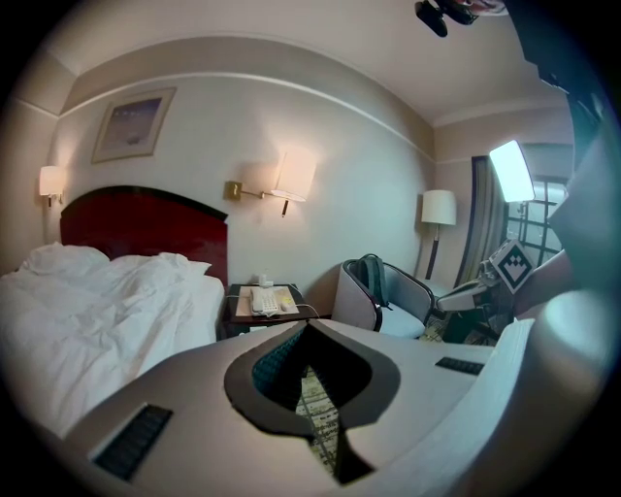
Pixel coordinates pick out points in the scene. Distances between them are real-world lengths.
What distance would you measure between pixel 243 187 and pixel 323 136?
78.7 centimetres

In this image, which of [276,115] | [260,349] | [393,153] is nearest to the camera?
[260,349]

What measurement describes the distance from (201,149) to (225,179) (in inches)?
11.77

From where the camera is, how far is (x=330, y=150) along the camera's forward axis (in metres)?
1.111

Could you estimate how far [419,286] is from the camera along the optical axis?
1056mm

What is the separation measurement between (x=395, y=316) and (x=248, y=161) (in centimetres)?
165.2

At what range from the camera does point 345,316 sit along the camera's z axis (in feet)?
3.436

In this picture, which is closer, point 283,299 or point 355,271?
point 283,299

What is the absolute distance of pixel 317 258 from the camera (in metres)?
1.268

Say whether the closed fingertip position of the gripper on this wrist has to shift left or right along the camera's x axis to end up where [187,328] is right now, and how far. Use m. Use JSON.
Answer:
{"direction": "left", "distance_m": 0.437}

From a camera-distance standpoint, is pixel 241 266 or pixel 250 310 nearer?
pixel 250 310

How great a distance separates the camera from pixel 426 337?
121.1cm

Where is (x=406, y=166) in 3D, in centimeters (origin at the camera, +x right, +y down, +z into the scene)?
(119.2, -94.8, 144.1)

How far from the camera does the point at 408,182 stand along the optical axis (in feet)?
4.905

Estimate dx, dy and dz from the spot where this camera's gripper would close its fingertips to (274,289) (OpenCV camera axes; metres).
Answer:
(-0.249, 0.278, 0.950)

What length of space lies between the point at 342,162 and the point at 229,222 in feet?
3.420

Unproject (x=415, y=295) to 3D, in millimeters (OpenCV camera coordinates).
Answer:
(951, 437, 1074)

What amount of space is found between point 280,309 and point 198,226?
2.585 feet

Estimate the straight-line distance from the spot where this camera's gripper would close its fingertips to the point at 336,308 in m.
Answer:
1.228

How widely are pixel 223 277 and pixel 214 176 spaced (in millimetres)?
735

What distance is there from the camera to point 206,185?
865 mm

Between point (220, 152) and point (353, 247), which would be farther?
point (353, 247)

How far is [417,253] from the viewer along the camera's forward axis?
1821 mm

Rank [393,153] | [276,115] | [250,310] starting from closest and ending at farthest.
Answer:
[250,310] → [276,115] → [393,153]

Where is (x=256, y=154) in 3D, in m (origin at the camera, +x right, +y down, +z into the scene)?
(-0.359, -0.654, 0.934)

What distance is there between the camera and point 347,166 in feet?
3.911

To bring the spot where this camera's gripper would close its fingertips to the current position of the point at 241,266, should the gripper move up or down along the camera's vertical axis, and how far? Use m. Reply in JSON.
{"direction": "down", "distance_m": 0.107}
